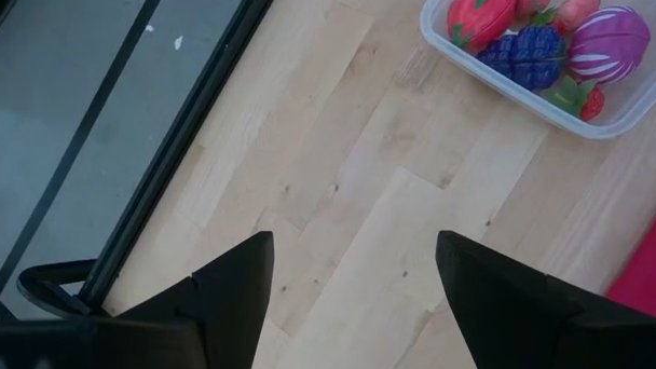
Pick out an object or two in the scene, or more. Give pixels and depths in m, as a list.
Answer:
- produce (540, 40): 0.262 m

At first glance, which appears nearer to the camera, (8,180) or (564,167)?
(564,167)

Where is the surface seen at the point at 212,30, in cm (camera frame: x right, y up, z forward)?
(-46.9, 62.2, 141.0)

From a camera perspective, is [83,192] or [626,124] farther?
[83,192]

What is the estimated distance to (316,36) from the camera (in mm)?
360

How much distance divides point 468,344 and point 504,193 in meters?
0.245

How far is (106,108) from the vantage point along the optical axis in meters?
1.517

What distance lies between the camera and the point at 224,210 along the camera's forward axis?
367 mm

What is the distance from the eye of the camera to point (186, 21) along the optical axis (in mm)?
1449

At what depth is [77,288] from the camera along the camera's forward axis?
1.263ft

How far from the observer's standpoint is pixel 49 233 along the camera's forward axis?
153.0 cm

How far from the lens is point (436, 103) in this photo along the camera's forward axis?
0.323 m

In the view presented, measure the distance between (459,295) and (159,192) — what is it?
1.200ft

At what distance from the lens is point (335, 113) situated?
34.7 centimetres

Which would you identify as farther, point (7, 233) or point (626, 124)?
point (7, 233)

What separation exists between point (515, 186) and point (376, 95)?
0.490 feet

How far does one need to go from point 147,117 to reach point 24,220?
0.789 meters

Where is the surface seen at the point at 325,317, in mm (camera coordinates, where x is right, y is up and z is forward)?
(-3, -126, 329)
